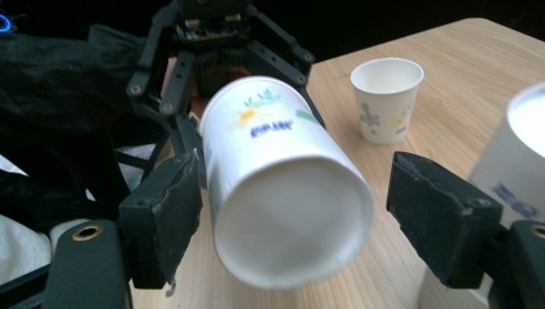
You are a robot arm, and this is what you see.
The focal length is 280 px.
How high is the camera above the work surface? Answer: It's 24.5 centimeters up.
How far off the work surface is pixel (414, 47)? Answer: Its height is 0.0 centimeters.
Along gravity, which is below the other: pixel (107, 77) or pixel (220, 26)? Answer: Pixel (107, 77) is lower.
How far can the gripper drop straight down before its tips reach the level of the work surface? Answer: The drop is 16.2 centimeters.
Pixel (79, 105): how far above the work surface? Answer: Its height is 13.5 centimeters.
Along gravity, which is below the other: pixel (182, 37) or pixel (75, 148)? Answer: It's pixel (75, 148).
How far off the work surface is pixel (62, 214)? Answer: It's 1.8 centimeters up.
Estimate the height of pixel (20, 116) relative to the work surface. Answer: Its height is 14.4 centimeters.
